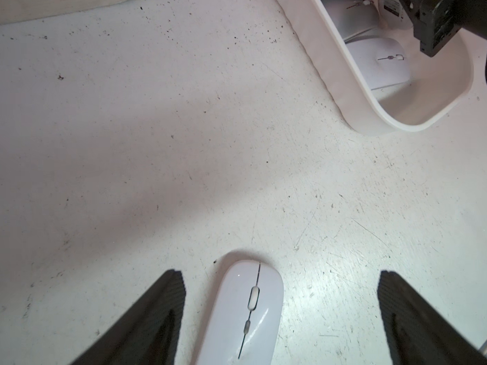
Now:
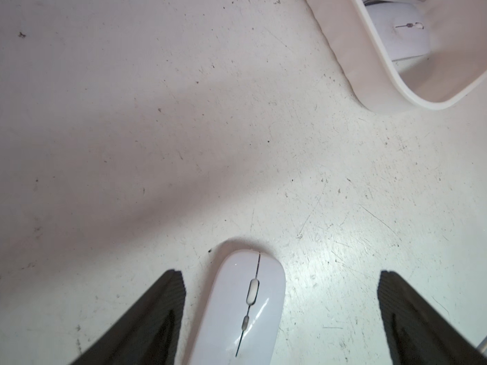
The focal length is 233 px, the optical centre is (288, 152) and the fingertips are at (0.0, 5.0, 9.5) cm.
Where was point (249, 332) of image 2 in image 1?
[251, 336]
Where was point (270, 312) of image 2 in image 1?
[270, 318]
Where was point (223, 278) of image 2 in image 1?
[226, 286]
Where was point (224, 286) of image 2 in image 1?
[227, 292]
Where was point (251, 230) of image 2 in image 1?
[252, 242]
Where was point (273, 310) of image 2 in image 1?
[272, 315]
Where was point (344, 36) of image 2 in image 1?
[331, 69]
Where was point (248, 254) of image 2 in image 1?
[249, 264]
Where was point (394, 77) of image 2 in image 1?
[373, 102]
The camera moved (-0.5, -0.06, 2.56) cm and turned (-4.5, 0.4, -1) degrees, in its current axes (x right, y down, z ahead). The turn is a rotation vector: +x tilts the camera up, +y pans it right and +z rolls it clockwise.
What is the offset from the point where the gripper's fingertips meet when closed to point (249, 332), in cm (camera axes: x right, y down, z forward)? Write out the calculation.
Same point in image 1: (251, 336)
Lens distortion: small
With the camera's turn undone = (251, 336) rotated by (4.5, -0.4, 1) degrees = (249, 308)
Parallax in y = 308 - 332 = -24 px
Pixels from centre = 308 - 152 = 156 px
Depth = (focal length × move down - pixels from centre × move ahead) / parallax = (233 × (-0.06) - 156 × 2.56) / (-24) = (-13.98 - 399.36) / (-24) = -413.34 / (-24) = 17.2 cm
Right of the camera ≈ -2.9 cm
Down from the camera ≈ 12.4 cm
From the fingertips = (right, down, depth) - fingertips = (-2.9, 12.4, 17.2) - (0.0, 5.0, 9.5) = (-2.9, 7.4, 7.7) cm
Between the fingers? no
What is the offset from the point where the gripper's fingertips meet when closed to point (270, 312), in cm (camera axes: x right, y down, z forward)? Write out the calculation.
Same point in image 1: (270, 318)
Lens distortion: small, but non-square pixels can throw off triangulation
Estimated depth ≈ 17.1 cm
Right of the camera ≈ -1.3 cm
Down from the camera ≈ 11.0 cm
From the fingertips = (right, down, depth) - fingertips = (-1.3, 11.0, 17.1) - (0.0, 5.0, 9.5) = (-1.3, 6.0, 7.6) cm
Between the fingers? no
